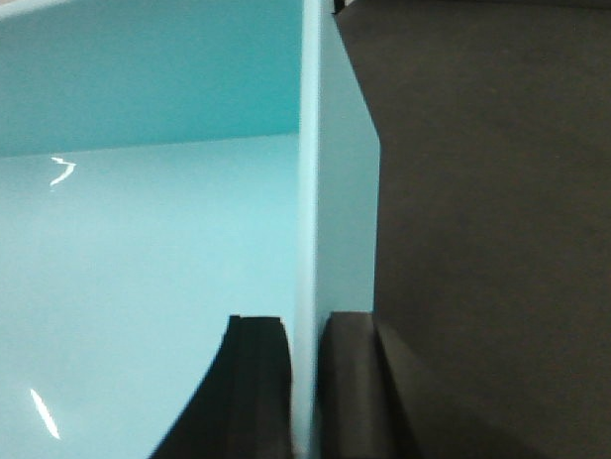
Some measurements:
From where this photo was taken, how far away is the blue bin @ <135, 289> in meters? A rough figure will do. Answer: About 0.23 metres
